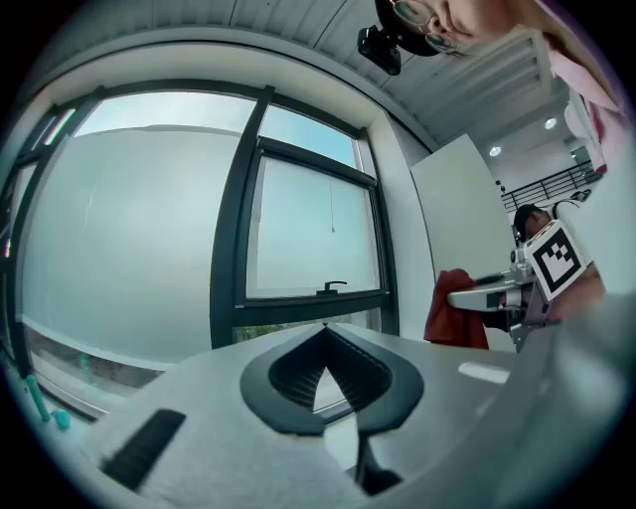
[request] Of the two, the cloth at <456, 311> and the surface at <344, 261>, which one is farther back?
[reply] the surface at <344, 261>
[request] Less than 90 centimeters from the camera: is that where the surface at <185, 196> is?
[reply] yes
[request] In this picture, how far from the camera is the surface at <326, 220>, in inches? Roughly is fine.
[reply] 35 inches
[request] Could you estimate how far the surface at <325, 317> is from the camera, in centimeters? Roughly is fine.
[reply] 67 centimeters
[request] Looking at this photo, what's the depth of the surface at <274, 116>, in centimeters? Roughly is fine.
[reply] 87 centimeters
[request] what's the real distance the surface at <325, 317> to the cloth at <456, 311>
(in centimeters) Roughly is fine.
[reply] 58 centimeters
